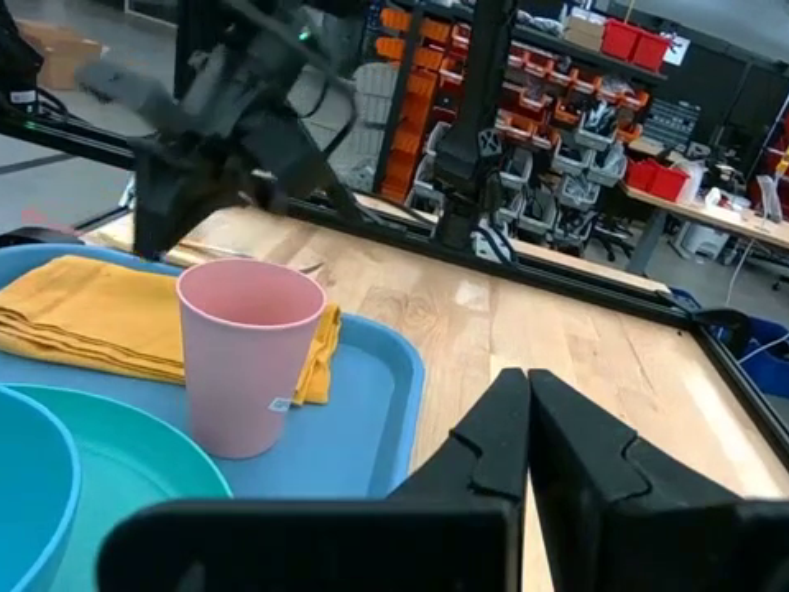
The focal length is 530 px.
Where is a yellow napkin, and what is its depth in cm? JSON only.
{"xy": [86, 314], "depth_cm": 38.8}
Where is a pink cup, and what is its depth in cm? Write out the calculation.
Pixel: (250, 301)
Edges: (248, 260), (264, 449)
Apparent span = √((264 − 248)² + (449 − 260)²) = 190 px
Actual span ≈ 12.0 cm
Depth = focal length × actual span ÷ apparent span = 530 × 12.0 ÷ 190 = 33.5 cm
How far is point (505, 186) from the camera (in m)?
2.346
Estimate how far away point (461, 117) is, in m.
0.635
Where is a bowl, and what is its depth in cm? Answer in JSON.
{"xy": [10, 453], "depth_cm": 21.7}
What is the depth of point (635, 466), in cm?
6.4
